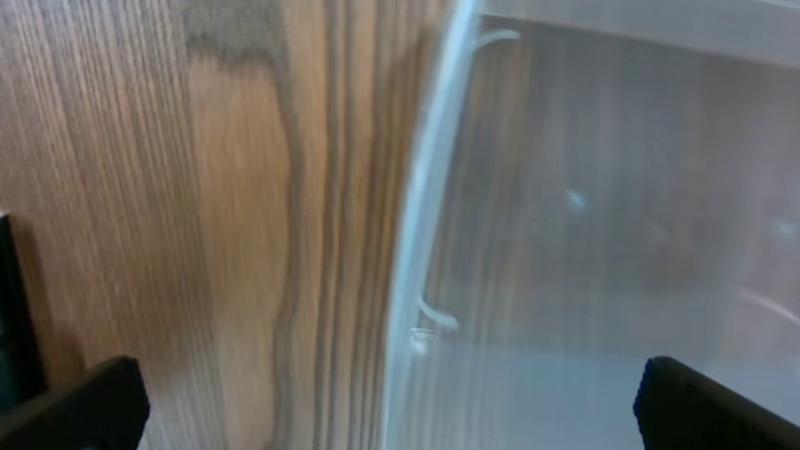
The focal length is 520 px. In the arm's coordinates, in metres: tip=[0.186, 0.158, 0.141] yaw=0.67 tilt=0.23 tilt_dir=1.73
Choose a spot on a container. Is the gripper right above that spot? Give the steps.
Container: at (657, 209)
Going straight down, the gripper lands at: (355, 187)
Offset right in the picture ≈ 0.154 m
Offset up in the picture ≈ -0.013 m
Picture right, in the arm's axes = (cos(yaw), sin(yaw)) = (cos(0.67), sin(0.67)) = (0.784, 0.621)
Picture up, in the arm's axes = (-sin(yaw), cos(yaw)) = (-0.621, 0.784)
Move = offset right · picture right + offset up · picture up = 0.154 · (0.784, 0.621) + (-0.013) · (-0.621, 0.784) = (0.129, 0.085) m
New position = tip + move = (0.186, 0.158) + (0.129, 0.085) = (0.315, 0.243) m
Length of the move = √(0.129² + 0.085²) = 0.154 m
Lined up (within 0.02 m)? 0.154 ≥ 0.02, so no
